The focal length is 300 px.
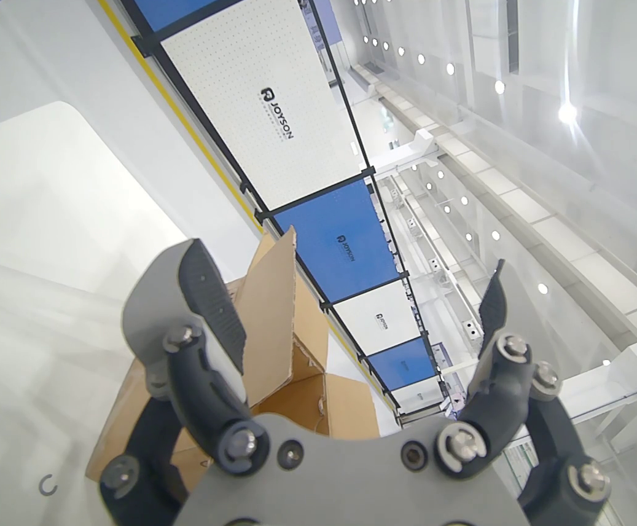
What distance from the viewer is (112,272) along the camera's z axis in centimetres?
44.5

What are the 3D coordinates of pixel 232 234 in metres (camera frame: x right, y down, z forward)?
(-0.671, -0.228, 2.373)

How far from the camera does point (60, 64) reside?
51.64 inches

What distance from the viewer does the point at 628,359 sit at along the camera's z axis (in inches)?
153.67

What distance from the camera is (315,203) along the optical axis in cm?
293.8

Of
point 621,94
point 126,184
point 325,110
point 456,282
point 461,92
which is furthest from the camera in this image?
point 456,282

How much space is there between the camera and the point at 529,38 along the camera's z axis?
3.53 meters

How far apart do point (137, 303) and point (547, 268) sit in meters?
6.77

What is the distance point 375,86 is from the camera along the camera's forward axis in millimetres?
7465

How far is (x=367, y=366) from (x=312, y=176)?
11.354 feet

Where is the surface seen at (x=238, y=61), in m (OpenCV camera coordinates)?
(-0.584, -1.441, 2.057)

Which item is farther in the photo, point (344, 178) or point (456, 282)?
point (456, 282)

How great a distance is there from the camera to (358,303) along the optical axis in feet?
13.14

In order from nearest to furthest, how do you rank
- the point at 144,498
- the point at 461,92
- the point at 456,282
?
1. the point at 144,498
2. the point at 461,92
3. the point at 456,282

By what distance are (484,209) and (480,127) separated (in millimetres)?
1798

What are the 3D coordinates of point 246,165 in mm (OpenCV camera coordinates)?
(-638, -863, 2617)

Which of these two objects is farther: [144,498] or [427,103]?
[427,103]

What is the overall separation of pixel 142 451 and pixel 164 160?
2.10m

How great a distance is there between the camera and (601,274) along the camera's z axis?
425.5 cm

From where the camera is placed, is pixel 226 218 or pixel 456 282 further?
pixel 456 282

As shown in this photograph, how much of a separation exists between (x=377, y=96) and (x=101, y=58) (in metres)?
7.20

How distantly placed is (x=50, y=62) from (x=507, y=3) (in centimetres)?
535.9

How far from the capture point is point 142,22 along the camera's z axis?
6.147ft
